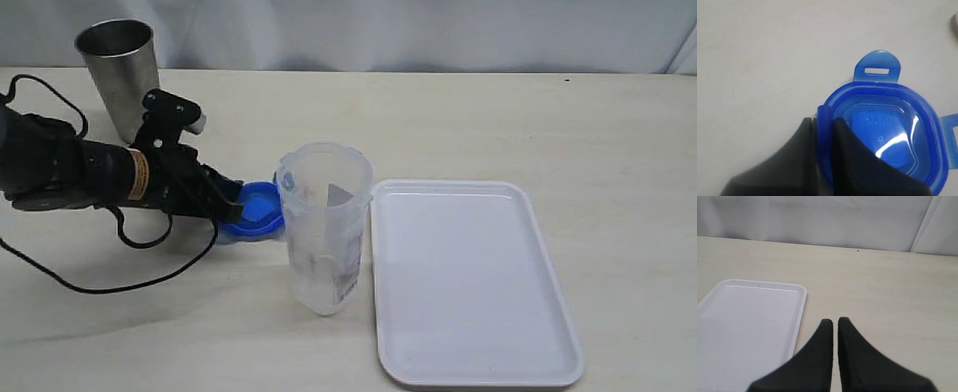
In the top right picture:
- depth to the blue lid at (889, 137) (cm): 13.9
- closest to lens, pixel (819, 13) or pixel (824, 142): pixel (824, 142)
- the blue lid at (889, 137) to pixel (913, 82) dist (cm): 5.5
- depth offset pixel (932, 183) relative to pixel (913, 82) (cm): -3.7
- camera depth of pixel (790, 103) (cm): 14.1
